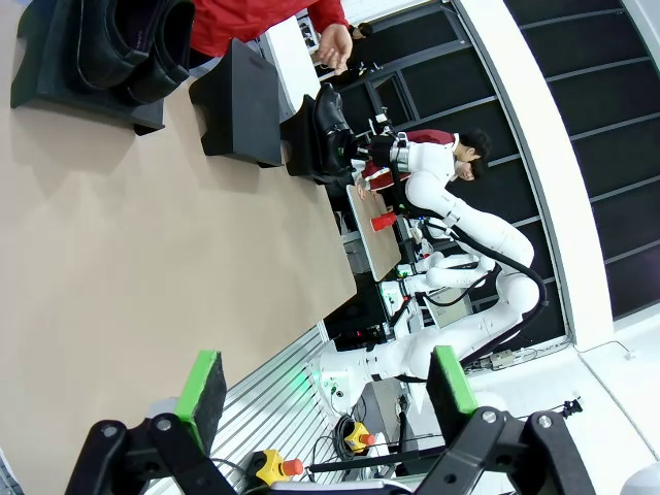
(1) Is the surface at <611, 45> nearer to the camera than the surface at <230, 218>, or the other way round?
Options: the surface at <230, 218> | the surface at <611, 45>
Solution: the surface at <230, 218>
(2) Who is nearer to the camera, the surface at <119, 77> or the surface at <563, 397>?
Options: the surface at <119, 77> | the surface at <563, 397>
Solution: the surface at <119, 77>
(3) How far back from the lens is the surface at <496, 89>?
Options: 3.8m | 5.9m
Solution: 3.8m
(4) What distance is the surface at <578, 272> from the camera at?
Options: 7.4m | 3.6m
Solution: 3.6m
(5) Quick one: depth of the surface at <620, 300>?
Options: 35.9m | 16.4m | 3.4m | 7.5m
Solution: 3.4m
